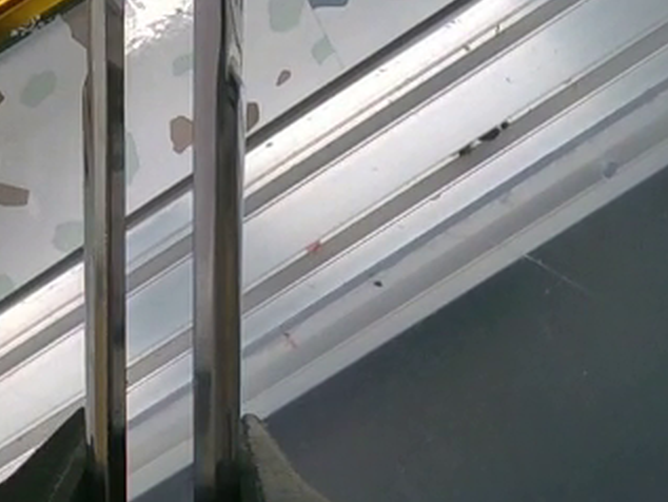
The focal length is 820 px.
Of the point at (74, 488) and the point at (93, 150), which has the smaller depth?
The point at (74, 488), it seems.
the depth at the point at (296, 283), in millimeters?
Roughly 273 millimeters from the viewpoint.
I need the actual distance from the point at (635, 174) to the point at (296, 283), not the on-screen one. I need it in millimeters.
Roughly 122 millimeters in a straight line.
